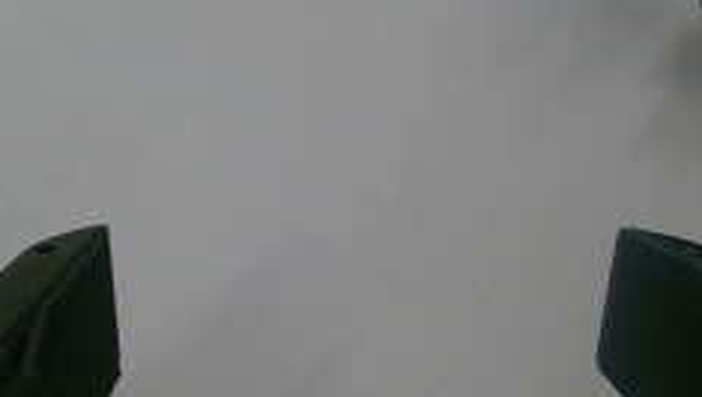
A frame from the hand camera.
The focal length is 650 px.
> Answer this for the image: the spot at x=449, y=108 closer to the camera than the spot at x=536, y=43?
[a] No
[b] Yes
[b] Yes
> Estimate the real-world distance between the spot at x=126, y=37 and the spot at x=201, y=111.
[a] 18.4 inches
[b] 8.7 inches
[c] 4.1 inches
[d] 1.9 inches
[d] 1.9 inches
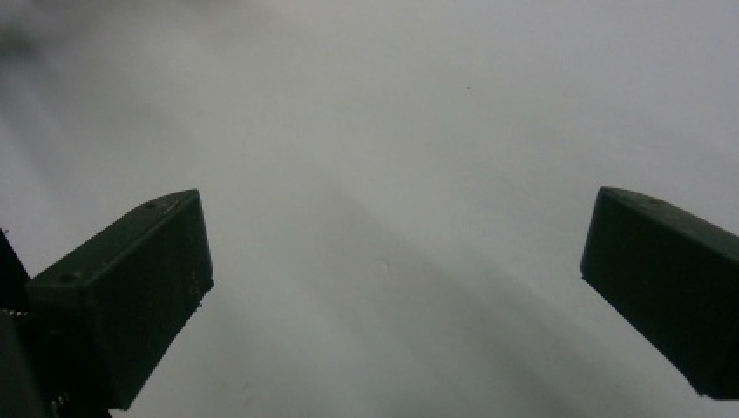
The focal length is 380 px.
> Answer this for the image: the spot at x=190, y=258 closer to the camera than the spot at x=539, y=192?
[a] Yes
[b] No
[a] Yes
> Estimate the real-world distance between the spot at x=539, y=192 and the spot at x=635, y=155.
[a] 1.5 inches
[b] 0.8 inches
[a] 1.5 inches
